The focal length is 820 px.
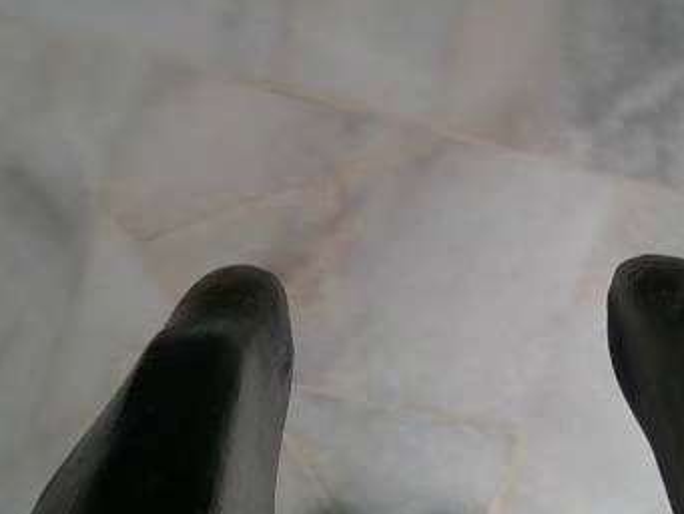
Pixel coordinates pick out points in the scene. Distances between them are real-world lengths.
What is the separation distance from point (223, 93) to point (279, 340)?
2.052ft

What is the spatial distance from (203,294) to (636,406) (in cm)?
5.3

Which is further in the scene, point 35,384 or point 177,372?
point 35,384

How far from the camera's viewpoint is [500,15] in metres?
0.703

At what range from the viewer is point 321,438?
2.135 ft

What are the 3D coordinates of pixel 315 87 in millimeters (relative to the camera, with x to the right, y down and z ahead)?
(-22, -146, 693)

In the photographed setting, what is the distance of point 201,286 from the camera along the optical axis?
0.092m

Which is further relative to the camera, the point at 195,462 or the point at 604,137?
the point at 604,137

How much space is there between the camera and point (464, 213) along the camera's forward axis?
2.207 ft

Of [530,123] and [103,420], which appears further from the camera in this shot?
[530,123]

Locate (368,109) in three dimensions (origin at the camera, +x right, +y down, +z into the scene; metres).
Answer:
(0.023, -0.126, 0.688)

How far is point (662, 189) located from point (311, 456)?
0.366 metres

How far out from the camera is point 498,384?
0.652m

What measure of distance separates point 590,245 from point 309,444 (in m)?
0.282

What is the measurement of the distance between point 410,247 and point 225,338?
600mm

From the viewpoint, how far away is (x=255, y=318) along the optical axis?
83 mm

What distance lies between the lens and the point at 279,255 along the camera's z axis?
67.2 centimetres

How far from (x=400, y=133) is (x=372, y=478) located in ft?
0.934

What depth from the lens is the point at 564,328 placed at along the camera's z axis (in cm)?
65.7

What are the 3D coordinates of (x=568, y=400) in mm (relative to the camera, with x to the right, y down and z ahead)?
(183, 116, 649)

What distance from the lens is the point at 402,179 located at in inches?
26.70
